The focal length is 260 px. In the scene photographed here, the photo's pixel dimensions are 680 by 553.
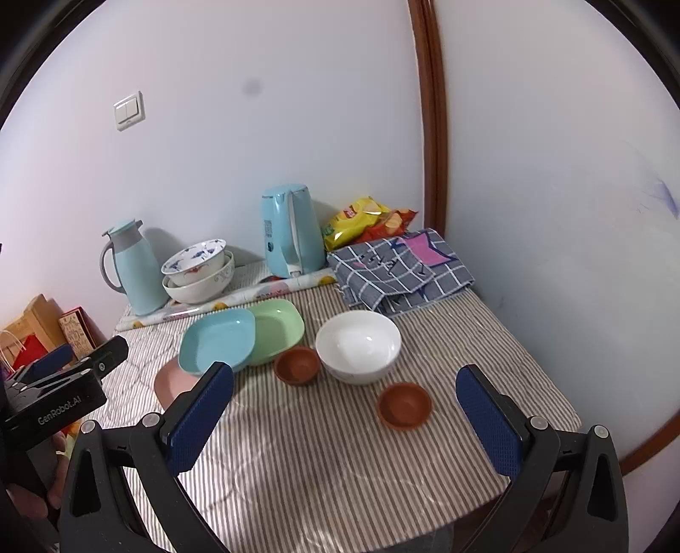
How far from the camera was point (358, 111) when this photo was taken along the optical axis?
569 mm

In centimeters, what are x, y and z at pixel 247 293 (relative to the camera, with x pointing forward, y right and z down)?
(54.3, -21.4, 0.8)

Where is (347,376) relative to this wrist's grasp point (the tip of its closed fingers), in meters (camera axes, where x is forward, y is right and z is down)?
(0.200, 0.002, 0.076)

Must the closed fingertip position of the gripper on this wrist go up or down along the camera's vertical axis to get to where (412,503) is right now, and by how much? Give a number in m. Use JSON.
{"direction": "down", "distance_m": 0.212}

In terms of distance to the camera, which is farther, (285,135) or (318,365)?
(285,135)

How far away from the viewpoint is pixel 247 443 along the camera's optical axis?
299mm

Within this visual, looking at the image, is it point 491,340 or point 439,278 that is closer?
point 491,340

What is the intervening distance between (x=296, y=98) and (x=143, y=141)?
41.3cm

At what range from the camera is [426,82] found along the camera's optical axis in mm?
521

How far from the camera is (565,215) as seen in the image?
1.102 feet

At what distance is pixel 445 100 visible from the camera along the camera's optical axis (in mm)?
535

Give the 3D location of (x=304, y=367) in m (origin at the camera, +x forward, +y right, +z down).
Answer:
(0.399, -0.065, 0.122)

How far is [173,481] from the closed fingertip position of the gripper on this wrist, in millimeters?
99

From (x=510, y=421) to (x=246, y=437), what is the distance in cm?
34.9

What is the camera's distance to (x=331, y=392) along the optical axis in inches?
14.35

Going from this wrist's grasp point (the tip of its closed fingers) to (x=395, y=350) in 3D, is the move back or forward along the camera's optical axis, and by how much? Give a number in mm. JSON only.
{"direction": "forward", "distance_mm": 224}

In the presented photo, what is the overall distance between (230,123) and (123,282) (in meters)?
0.477

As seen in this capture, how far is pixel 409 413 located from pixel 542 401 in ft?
0.727

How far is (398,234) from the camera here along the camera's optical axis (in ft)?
1.885

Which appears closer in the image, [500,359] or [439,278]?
[500,359]

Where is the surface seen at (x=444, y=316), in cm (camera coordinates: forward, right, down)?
(47.1, 18.8, 5.1)

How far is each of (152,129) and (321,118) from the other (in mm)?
447

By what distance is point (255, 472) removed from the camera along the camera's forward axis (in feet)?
0.867

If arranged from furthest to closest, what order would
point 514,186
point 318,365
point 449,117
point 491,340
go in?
1. point 449,117
2. point 514,186
3. point 491,340
4. point 318,365

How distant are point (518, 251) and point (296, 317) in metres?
0.495

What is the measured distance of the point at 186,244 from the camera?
2.051ft

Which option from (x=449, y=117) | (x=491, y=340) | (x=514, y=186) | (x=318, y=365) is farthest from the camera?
(x=449, y=117)
